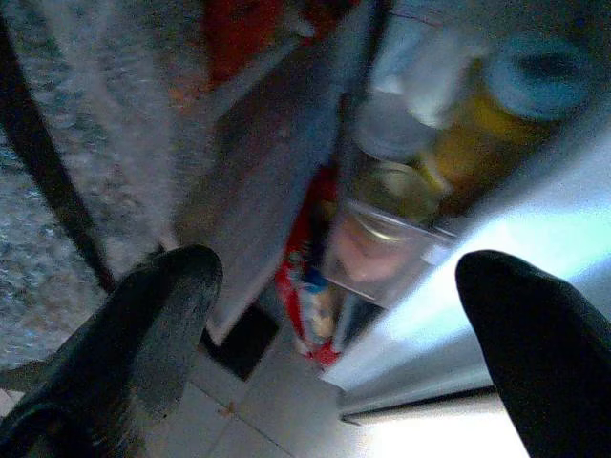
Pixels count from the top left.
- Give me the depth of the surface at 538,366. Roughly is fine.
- Approximately 7cm
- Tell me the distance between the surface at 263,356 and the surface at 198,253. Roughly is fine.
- Approximately 76cm
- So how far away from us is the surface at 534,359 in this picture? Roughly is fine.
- Approximately 7cm
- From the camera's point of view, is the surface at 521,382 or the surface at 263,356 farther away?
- The surface at 263,356
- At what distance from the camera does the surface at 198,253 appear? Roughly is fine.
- Approximately 9cm
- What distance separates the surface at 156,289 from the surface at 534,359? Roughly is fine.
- Approximately 7cm
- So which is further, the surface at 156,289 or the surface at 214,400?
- The surface at 214,400
